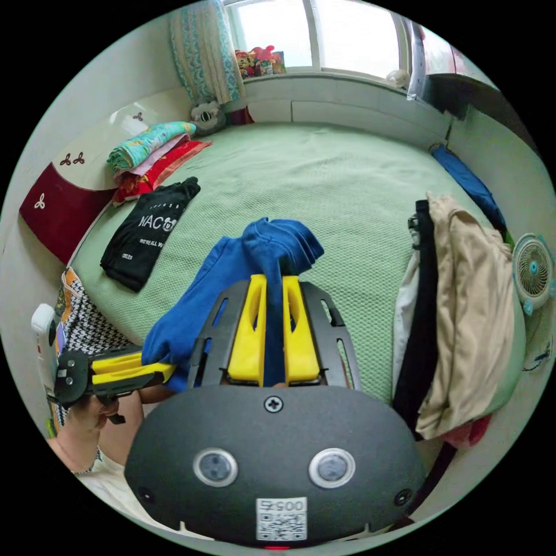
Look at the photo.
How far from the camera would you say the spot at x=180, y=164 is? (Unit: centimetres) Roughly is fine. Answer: Somewhere near 79 centimetres.
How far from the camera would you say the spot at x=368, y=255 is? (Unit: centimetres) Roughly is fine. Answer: Somewhere near 33 centimetres.
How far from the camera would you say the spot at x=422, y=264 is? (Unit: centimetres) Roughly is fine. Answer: Somewhere near 22 centimetres.
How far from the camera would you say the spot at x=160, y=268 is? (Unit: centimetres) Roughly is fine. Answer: Somewhere near 40 centimetres.
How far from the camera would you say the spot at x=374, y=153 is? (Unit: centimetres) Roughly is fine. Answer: Somewhere near 63 centimetres.
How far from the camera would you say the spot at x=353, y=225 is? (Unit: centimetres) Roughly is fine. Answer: Somewhere near 37 centimetres.
